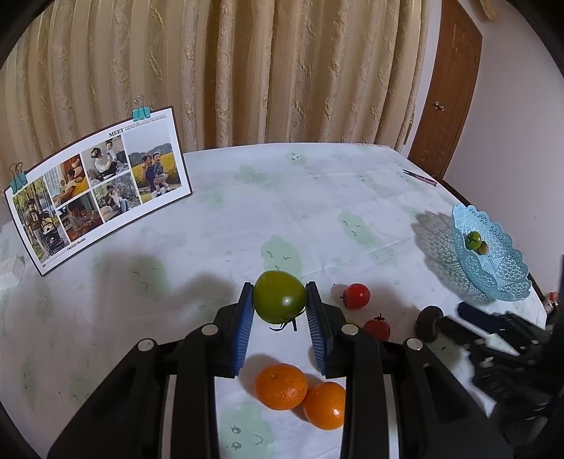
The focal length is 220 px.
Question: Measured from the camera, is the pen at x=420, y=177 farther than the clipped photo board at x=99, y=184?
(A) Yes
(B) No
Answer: (A)

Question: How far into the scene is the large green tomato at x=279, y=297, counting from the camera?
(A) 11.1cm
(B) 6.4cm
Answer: (A)

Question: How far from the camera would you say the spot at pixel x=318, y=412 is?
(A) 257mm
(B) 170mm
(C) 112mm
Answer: (C)

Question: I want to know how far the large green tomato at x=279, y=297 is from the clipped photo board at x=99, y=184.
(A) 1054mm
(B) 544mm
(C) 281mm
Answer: (C)

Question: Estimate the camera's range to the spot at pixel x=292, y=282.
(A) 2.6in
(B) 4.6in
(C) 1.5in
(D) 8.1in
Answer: (B)

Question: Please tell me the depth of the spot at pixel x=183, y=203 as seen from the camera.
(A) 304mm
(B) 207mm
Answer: (A)

